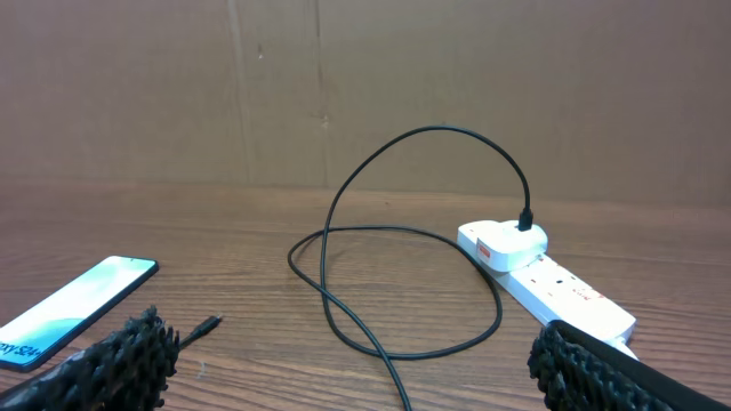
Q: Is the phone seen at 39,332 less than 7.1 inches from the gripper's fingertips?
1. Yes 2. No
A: 2
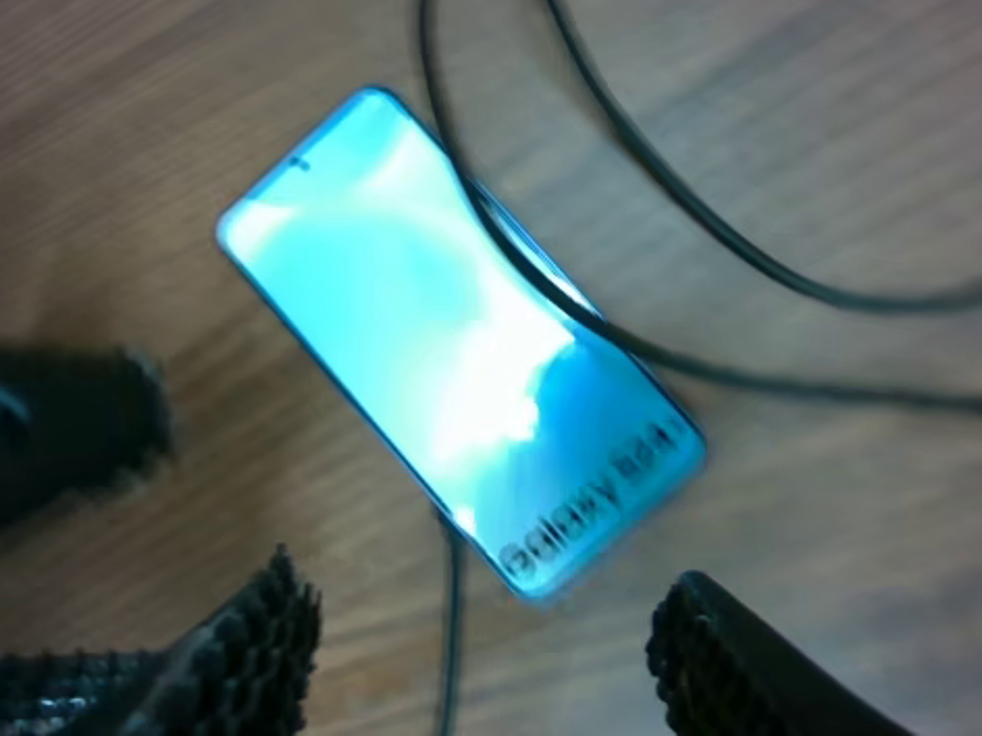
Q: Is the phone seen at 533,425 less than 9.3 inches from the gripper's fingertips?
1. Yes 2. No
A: 1
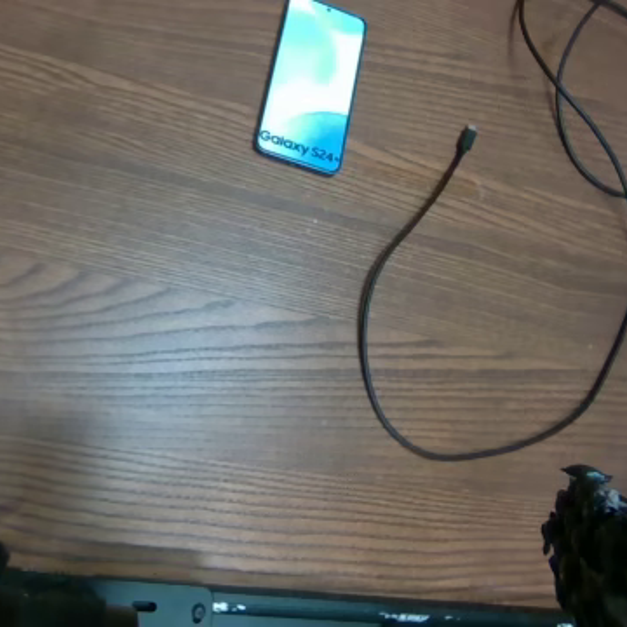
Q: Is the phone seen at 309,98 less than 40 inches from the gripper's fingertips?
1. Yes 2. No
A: 1
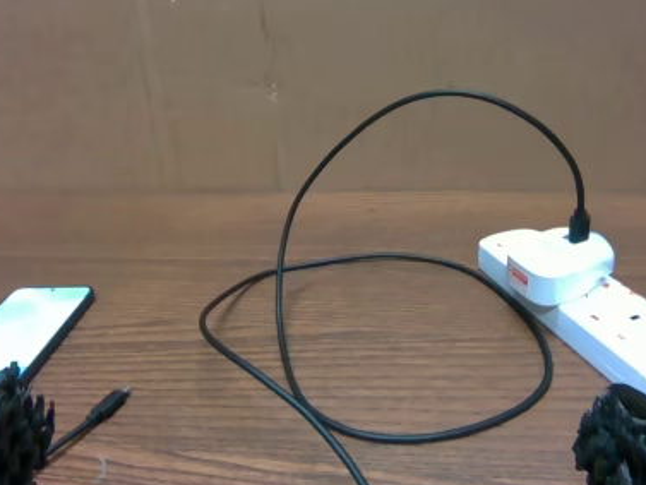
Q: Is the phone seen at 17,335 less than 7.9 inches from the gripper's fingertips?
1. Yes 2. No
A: 2
